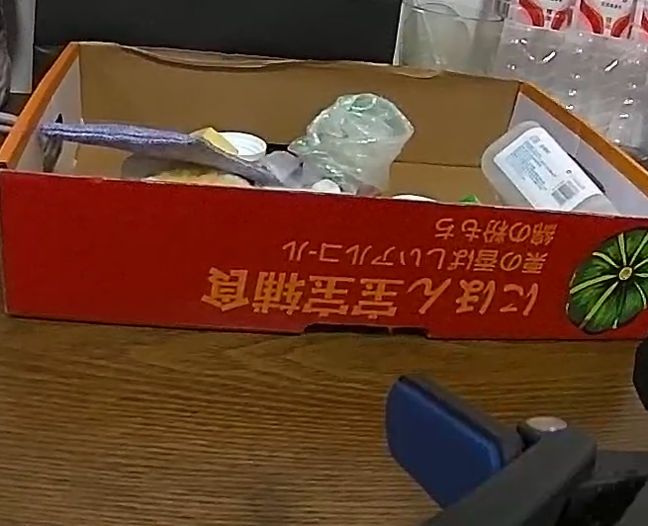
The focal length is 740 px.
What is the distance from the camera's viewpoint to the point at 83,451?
0.801ft

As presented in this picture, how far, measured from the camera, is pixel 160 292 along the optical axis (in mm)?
305

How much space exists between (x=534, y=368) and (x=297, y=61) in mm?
267

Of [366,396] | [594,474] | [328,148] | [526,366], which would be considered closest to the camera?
[594,474]

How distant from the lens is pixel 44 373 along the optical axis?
0.28 m

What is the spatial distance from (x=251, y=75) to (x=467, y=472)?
412 millimetres

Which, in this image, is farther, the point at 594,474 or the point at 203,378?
the point at 203,378

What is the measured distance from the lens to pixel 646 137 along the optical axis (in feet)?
2.13

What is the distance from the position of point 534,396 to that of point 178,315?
0.530 ft

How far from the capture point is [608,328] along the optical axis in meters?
0.36

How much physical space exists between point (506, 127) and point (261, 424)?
0.35 metres

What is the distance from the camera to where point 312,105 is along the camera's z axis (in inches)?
19.95

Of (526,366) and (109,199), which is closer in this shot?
(109,199)

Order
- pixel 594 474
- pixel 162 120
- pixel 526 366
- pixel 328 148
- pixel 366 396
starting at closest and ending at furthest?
1. pixel 594 474
2. pixel 366 396
3. pixel 526 366
4. pixel 328 148
5. pixel 162 120

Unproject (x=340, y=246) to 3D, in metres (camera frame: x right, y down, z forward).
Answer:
(0.007, -0.007, 0.306)

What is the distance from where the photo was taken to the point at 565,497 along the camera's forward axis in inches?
3.55

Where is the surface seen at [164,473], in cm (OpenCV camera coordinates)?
(-5.2, 7.3, 24.4)

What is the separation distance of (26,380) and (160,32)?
0.29 m

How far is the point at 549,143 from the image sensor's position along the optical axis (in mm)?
367

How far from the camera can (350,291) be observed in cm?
31.9

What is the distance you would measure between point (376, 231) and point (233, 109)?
23.0 cm

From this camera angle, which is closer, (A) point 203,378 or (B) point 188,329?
(A) point 203,378

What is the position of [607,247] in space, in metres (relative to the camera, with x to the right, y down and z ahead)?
(0.135, -0.005, 0.332)
